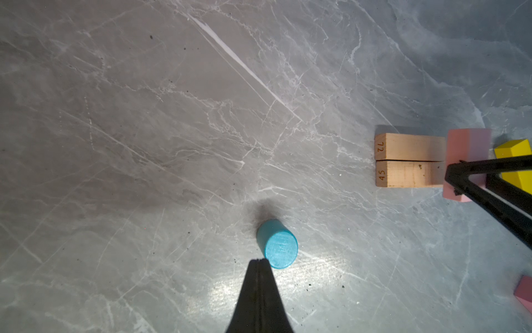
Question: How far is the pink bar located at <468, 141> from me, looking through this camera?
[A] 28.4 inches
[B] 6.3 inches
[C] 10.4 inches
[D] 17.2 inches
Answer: [B]

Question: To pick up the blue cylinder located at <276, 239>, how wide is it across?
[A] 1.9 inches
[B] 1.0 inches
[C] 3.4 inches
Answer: [B]

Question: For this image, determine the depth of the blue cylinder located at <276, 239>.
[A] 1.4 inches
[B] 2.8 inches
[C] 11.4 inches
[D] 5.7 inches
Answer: [D]

